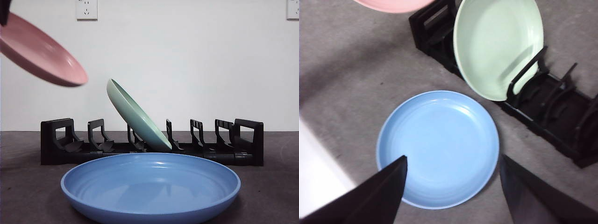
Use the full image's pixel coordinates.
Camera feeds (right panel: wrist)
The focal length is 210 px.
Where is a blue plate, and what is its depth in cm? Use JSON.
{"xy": [438, 147], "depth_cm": 36.3}
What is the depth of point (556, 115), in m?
0.369
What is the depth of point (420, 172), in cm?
34.6
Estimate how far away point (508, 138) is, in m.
0.372
